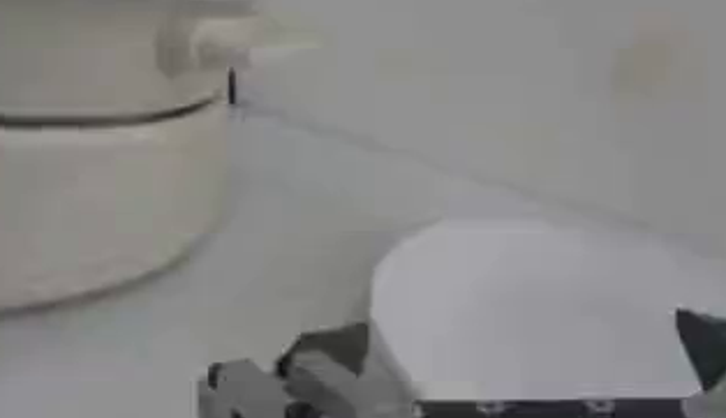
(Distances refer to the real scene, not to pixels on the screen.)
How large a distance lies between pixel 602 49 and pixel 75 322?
466 millimetres

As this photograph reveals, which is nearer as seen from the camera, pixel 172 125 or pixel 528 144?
pixel 172 125

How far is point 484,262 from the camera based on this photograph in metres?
0.47

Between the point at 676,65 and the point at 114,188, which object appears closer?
the point at 114,188

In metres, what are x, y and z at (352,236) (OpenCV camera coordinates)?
(-0.005, 0.018, 0.510)

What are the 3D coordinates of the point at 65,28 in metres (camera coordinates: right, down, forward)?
(-0.113, -0.070, 0.307)

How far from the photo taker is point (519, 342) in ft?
1.32

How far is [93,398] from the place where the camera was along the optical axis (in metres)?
0.32

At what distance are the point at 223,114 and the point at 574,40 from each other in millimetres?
340

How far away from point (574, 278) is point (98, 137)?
300 millimetres

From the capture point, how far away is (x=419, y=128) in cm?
69.7

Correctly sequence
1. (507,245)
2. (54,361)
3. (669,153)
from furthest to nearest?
(669,153)
(507,245)
(54,361)

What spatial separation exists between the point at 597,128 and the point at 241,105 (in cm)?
33.6

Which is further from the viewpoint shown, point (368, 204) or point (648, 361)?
point (368, 204)

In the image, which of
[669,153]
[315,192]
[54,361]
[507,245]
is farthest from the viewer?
[669,153]

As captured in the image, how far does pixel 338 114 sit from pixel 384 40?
0.08 metres

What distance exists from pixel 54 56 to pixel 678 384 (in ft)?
1.11

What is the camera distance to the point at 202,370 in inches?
13.59

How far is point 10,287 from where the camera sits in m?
0.34

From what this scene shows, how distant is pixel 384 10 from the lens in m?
0.67

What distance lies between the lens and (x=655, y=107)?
2.071 feet

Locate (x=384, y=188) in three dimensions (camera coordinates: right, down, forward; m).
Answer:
(0.020, -0.017, 0.613)

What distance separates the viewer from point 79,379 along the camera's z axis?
326mm
